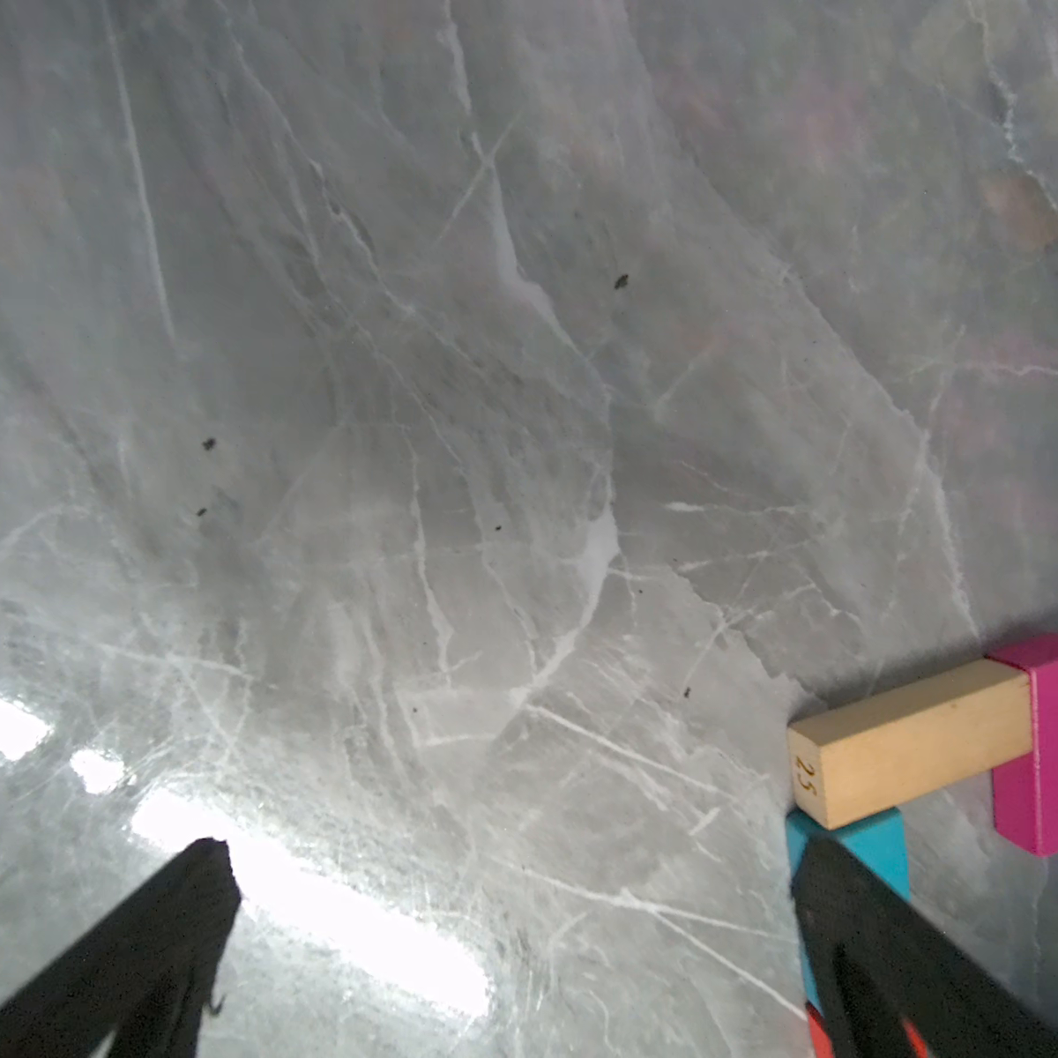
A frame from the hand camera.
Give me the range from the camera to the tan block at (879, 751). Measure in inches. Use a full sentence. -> The camera is separated from the tan block at (879, 751) by 6.6 in.
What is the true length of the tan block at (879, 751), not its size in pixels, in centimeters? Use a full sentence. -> In real life, the tan block at (879, 751) is about 7.8 cm long.
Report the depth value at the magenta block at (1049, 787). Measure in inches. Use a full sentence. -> The distance from the camera to the magenta block at (1049, 787) is 7.3 in.
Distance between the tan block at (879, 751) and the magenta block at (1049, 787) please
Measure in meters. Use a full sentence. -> The distance separating the tan block at (879, 751) and the magenta block at (1049, 787) is roughly 0.068 m.
